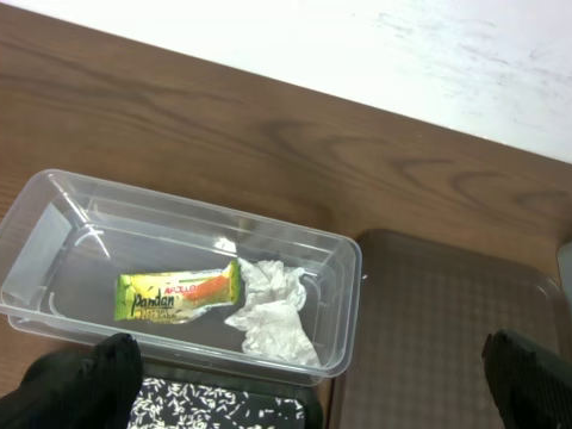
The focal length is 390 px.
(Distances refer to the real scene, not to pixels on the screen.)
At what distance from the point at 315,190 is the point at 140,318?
269 mm

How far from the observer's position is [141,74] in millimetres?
585

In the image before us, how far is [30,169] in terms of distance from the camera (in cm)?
49.0

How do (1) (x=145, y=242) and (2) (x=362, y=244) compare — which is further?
(2) (x=362, y=244)

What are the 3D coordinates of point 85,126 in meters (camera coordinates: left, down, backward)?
(0.267, -0.117, -0.530)

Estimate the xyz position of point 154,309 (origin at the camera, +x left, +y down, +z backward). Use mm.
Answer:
(138, 100, -414)

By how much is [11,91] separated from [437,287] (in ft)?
2.051

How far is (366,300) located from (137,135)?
372 millimetres

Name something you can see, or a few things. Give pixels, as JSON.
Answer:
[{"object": "clear tub", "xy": [23, 243]}]

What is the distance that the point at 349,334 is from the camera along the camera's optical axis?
0.341 m

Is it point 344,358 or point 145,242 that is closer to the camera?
point 344,358

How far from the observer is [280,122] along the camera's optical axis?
580 mm

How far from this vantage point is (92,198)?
41.0cm

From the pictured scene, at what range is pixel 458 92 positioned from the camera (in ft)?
1.836

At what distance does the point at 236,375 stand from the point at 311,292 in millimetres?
122

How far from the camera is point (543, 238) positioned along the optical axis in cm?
54.9

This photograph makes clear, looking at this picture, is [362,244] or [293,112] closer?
[362,244]

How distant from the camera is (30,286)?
39.0 centimetres
